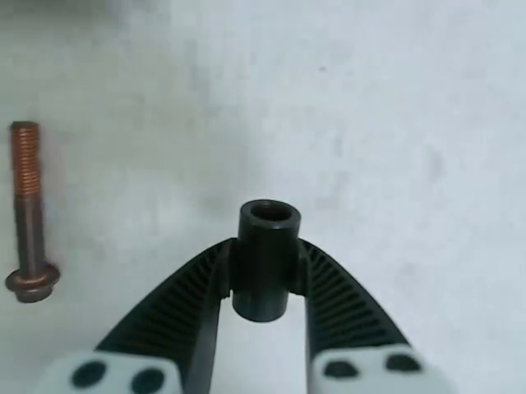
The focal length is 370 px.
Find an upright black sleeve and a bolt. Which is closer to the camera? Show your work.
Upright black sleeve: pixel (265, 275), depth ≈ 11.6 cm
Bolt: pixel (29, 213), depth ≈ 14.6 cm
Depths: 11.6 < 14.6
Answer: upright black sleeve
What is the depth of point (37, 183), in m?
0.14
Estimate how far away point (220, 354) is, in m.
0.18
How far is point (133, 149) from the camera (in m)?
0.14
